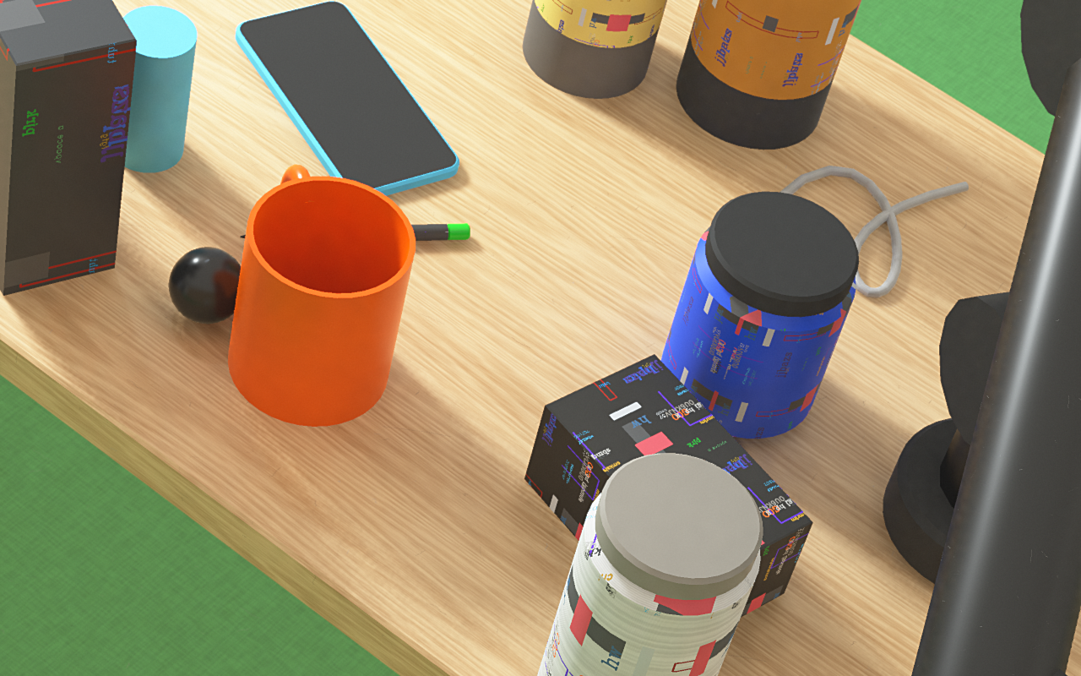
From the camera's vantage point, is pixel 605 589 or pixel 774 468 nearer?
pixel 605 589

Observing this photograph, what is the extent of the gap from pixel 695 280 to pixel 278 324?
21.4 centimetres

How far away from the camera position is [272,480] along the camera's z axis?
135.2 centimetres

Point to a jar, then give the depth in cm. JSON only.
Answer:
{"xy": [763, 311], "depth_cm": 135.7}

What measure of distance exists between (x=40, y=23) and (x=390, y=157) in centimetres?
26.3

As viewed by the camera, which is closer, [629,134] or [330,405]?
[330,405]

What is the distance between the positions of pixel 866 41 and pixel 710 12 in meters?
1.36

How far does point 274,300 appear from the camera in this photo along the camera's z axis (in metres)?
1.32

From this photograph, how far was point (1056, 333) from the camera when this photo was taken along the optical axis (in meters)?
1.12

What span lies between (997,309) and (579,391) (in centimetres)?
21.1

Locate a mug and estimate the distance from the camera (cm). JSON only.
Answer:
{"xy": [310, 331], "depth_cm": 132.9}

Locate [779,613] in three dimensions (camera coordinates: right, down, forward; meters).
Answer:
(0.119, 0.137, 1.354)

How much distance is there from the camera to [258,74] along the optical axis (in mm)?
1549

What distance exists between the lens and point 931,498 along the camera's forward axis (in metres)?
1.38

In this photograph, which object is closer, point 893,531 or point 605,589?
point 605,589

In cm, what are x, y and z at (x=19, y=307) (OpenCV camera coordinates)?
(-26.8, -1.6, 139.8)

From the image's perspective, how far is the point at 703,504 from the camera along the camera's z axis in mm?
1196

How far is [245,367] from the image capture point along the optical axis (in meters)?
1.37

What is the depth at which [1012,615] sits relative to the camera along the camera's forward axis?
106.9cm
